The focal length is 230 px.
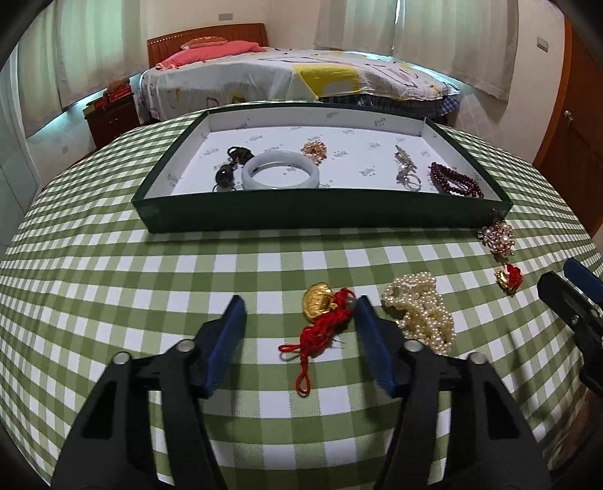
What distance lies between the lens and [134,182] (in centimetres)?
21.2

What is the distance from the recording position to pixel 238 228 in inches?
6.43

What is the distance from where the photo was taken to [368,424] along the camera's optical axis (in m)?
0.083

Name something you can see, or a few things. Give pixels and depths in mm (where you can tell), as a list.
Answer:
- pale bangle (281, 175)
- dark red bead bracelet (454, 183)
- pearl strand (420, 311)
- red cord (319, 333)
- dark green tray (264, 219): 157 mm

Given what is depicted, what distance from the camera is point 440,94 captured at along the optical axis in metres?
0.924

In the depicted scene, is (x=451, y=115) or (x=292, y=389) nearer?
(x=292, y=389)

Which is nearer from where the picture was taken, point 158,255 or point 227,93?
point 158,255

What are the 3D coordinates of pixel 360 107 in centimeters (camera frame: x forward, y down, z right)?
(28.0, -19.2, 8.4)

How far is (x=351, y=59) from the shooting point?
86.1 centimetres

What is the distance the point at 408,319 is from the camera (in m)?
0.110

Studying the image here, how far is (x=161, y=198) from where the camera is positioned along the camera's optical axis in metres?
0.134

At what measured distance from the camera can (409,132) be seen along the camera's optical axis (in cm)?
30.1

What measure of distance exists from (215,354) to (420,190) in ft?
0.723

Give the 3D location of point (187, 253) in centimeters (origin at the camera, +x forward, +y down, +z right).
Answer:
(14.9, 0.7, -7.9)

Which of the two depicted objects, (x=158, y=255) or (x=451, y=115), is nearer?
(x=158, y=255)

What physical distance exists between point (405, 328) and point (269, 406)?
3.18 inches

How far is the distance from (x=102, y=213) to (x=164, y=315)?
16.1 cm

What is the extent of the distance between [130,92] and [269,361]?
2.182m
